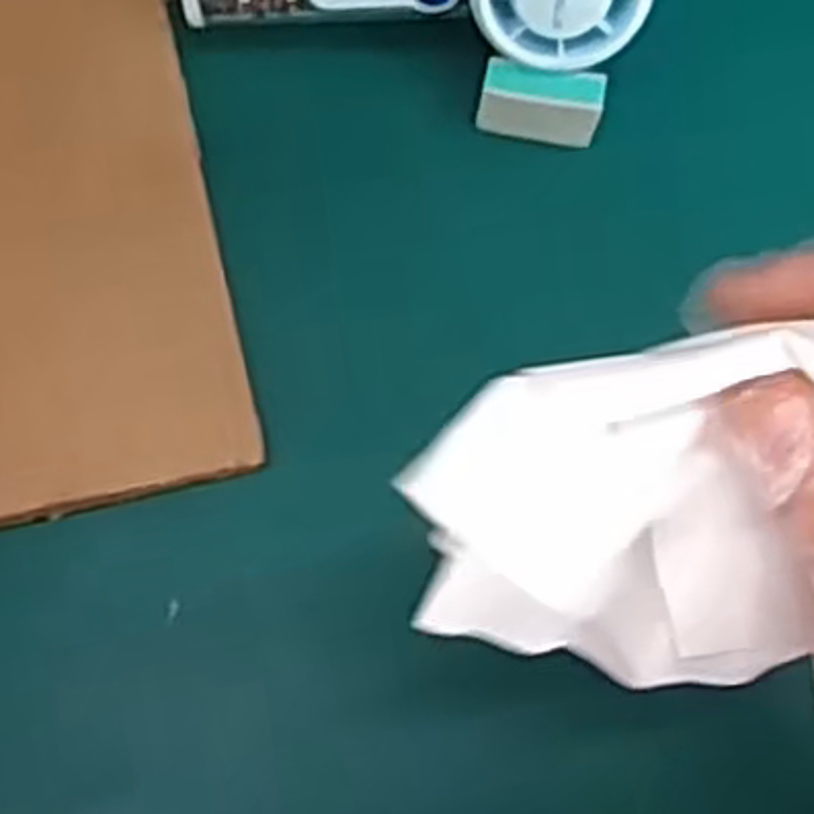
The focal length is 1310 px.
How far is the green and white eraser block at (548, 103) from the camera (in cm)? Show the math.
Edges: (478, 95), (603, 113)
Real size ≈ 4.3 cm
Size in pixels = sqrt((603 - 478)^2 + (113 - 95)^2) = 126 px
Distance = focal length * real size / size in pixels = 1310 * 4.3 / 126 = 44.7 cm
